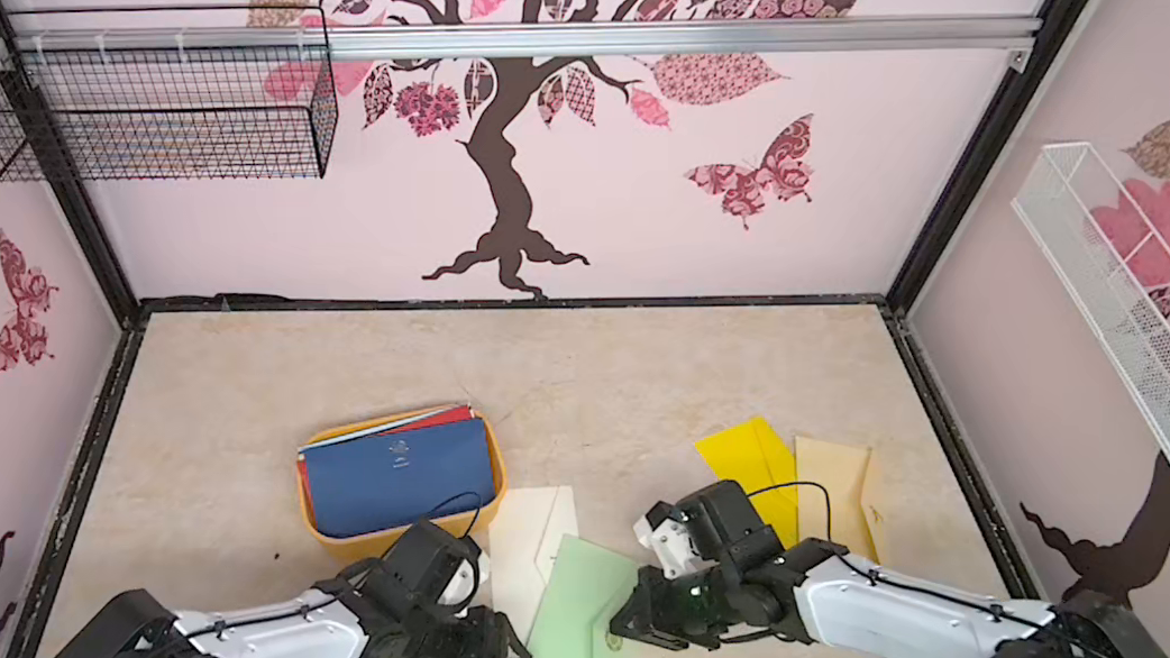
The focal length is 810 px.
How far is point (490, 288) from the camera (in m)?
1.267
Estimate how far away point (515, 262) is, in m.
1.242
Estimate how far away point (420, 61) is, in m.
1.005
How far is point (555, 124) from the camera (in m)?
1.071
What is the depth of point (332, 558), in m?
0.948
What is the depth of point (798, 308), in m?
1.242
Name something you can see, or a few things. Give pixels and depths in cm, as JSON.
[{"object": "black wire basket", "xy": [28, 122], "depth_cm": 100.0}, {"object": "white wire shelf", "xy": [1150, 337], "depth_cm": 82.3}]
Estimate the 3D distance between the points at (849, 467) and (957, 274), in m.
0.356
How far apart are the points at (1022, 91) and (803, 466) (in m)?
0.519
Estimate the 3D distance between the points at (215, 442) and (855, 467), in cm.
83.1
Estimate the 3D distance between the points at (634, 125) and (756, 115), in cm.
15.4
